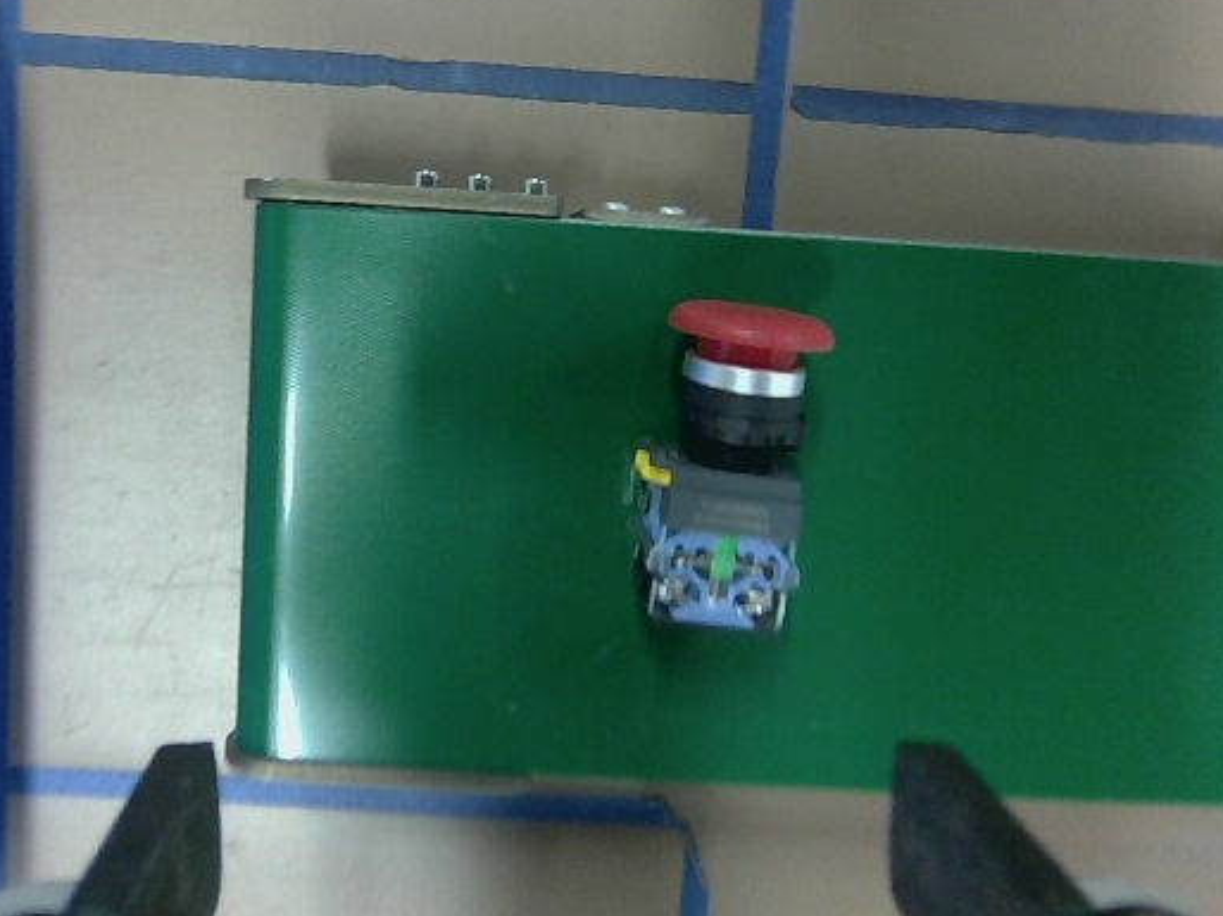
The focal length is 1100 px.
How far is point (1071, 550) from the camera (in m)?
0.300
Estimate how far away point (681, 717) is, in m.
0.302
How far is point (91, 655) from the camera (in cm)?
36.7
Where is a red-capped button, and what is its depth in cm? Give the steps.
Pixel: (736, 334)
Opposite edges: (673, 324), (830, 348)
Span in the image = √((830 - 673)² + (348 - 324)²) = 159 px
Actual span ≈ 4.0 cm
Depth = focal length × actual span / span in the image = 1100 × 4.0 / 159 = 27.7 cm
